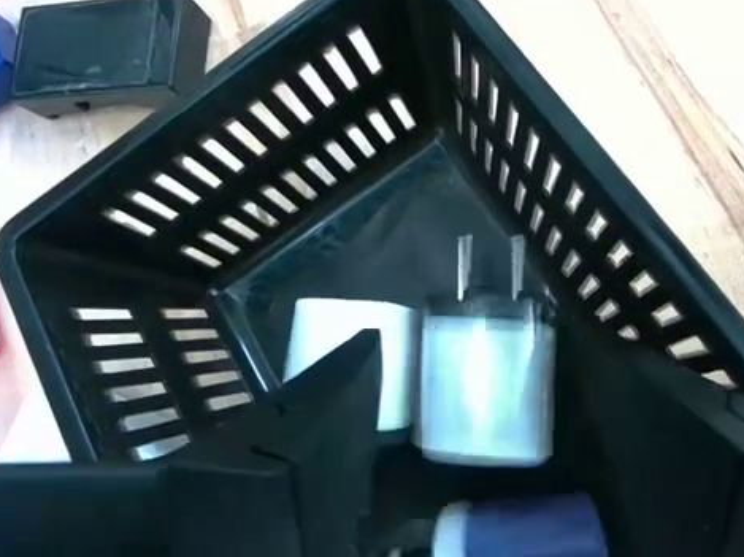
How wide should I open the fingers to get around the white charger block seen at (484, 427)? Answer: The real width of the white charger block seen at (484, 427) is roughly 2.8 centimetres.
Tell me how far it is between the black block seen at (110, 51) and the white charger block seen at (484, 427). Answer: The black block seen at (110, 51) and the white charger block seen at (484, 427) sit about 16.5 centimetres from each other.
